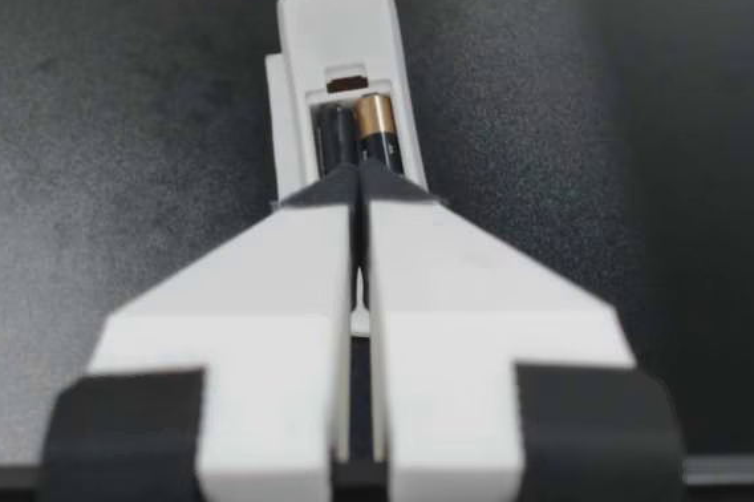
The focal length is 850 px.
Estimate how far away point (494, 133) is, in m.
0.330
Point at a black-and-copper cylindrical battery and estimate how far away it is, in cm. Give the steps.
Pixel: (376, 120)
Opposite edges: (360, 138), (395, 132)
Size in the image = sqrt((395 - 360)^2 + (138 - 132)^2) = 36 px
Physical size: about 1.3 cm
Distance = focal length * physical size / size in the image = 850 * 1.3 / 36 = 30.7 cm
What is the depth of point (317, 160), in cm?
30.6
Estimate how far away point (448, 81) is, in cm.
34.0
